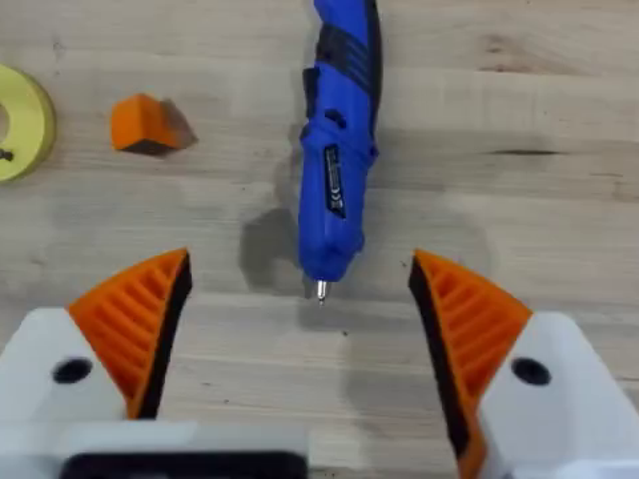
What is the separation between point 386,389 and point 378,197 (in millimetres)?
155

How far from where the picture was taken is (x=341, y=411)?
1.313 feet

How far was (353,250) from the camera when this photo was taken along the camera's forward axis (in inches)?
13.60

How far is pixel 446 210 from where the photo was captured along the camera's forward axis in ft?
1.253

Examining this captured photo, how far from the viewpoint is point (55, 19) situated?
35.3cm

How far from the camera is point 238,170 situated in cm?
37.2

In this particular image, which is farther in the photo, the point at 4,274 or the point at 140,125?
the point at 4,274

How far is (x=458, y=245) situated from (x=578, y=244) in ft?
0.300

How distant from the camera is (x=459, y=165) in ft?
1.240

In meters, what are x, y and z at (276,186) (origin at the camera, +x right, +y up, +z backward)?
(-0.034, 0.041, -0.375)

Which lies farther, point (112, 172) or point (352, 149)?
point (112, 172)

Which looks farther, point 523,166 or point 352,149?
point 523,166

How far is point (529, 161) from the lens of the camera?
0.379m

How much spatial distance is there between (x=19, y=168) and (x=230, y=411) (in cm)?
25.2

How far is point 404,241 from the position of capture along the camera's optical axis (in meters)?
0.384

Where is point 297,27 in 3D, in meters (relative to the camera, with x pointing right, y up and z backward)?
(-0.017, 0.159, -0.360)

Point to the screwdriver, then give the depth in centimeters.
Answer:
(338, 147), 33.2 centimeters

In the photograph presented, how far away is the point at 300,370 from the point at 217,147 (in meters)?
0.190
